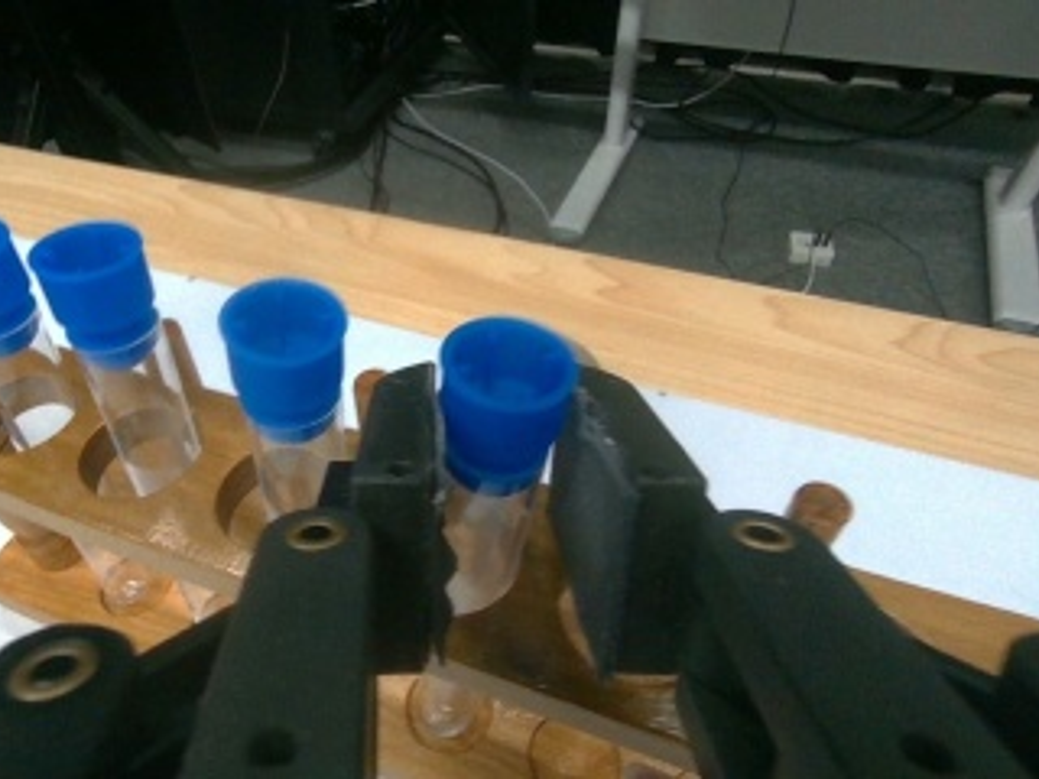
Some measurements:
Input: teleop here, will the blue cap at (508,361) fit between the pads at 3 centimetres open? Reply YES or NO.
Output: YES
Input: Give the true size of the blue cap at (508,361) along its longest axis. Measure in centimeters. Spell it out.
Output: Two centimetres
